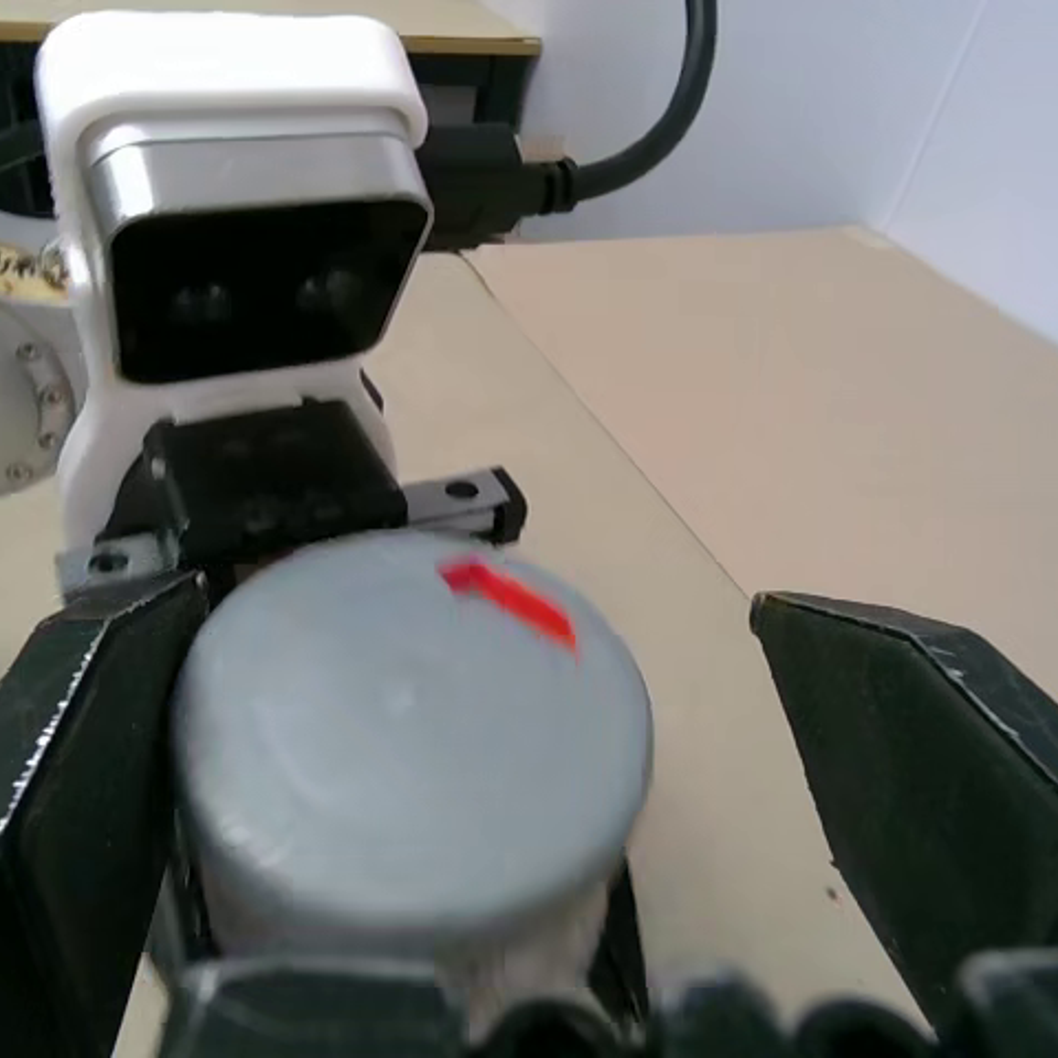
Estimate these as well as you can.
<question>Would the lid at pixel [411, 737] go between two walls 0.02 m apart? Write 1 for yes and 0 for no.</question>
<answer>0</answer>
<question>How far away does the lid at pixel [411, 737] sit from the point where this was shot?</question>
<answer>The camera is 8.3 cm from the lid at pixel [411, 737].</answer>
